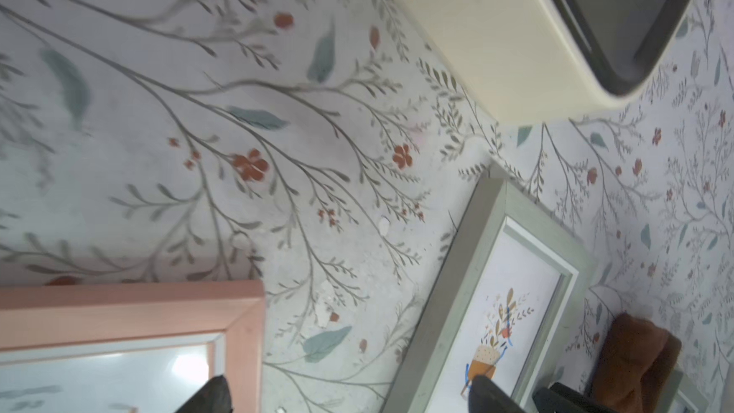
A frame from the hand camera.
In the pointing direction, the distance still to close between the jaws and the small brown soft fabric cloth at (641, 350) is 5.5 in.
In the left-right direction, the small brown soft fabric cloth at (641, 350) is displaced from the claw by 11.4 in right.
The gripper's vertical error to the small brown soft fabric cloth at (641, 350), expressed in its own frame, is 5.5 in down.
